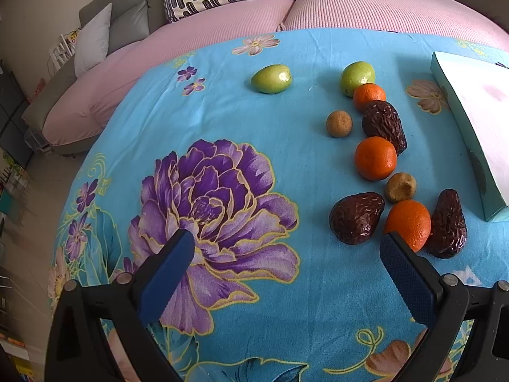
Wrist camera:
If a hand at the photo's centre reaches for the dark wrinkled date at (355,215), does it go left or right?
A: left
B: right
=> B
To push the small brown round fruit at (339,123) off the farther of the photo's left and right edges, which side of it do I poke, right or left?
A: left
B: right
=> B
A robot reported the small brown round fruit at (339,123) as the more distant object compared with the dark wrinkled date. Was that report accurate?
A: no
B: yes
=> B
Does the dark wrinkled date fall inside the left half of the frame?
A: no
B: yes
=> A
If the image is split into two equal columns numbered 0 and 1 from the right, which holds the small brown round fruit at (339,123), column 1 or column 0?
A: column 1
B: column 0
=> B
